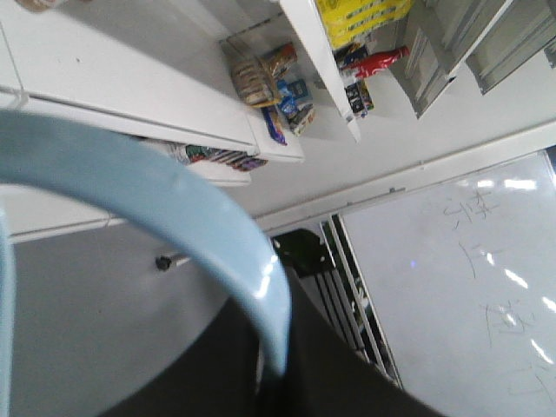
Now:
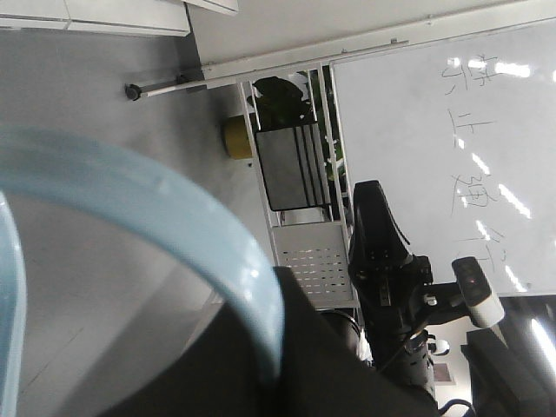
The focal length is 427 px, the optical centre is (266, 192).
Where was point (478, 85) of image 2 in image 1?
[481, 218]
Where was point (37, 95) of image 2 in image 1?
[81, 284]
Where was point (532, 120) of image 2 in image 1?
[543, 243]
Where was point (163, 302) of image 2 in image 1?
out of view
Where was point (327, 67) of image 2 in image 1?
[336, 217]
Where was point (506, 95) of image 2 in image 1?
[509, 223]
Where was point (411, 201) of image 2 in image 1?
[446, 339]
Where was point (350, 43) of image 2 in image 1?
[354, 195]
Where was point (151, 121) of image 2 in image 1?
[181, 287]
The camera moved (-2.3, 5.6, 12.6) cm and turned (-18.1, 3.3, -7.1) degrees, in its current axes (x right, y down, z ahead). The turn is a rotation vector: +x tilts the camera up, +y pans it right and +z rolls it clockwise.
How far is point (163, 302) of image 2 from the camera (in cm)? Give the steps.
Same point in image 1: out of view, so can't triangulate
Estimated depth ≈ 176.4 cm
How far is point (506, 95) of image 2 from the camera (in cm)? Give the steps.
Same point in image 1: (509, 223)
Lens distortion: small
Corrected for the turn = (509, 223) rotated by (18.1, -3.3, 7.1) degrees = (484, 116)
Parallax in x = 484 - 506 = -22 px
Pixels from centre = 484 - 266 = 218 px
Depth = (focal length × move right - pixels from centre × move ahead) / parallax = (427 × (-2.3) - 218 × 12.6) / (-22) = (-982.1 - 2746.8) / (-22) = -3728.9 / (-22) = 169.5 cm
